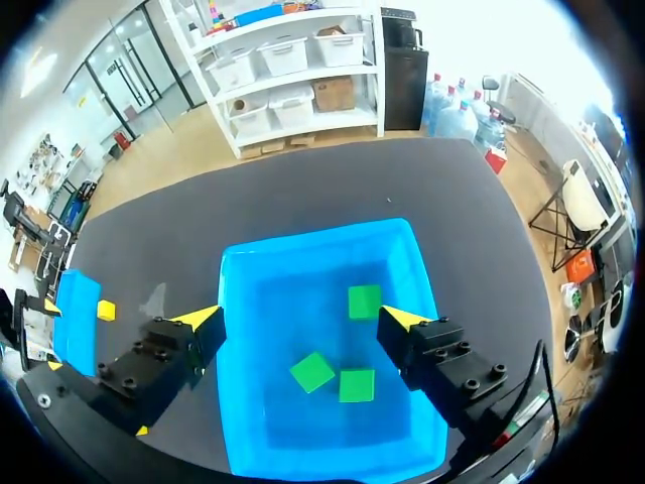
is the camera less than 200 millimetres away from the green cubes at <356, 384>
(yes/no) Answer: yes
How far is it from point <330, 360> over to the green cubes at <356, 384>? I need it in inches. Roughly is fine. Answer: Close to 2 inches.
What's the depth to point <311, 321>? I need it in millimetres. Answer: Estimated at 204 millimetres.
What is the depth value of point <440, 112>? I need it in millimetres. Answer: Looks like 1007 millimetres.
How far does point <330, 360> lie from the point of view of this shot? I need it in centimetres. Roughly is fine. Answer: 18 centimetres or so.
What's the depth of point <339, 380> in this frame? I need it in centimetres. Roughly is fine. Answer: Point <339, 380> sits about 17 centimetres away.
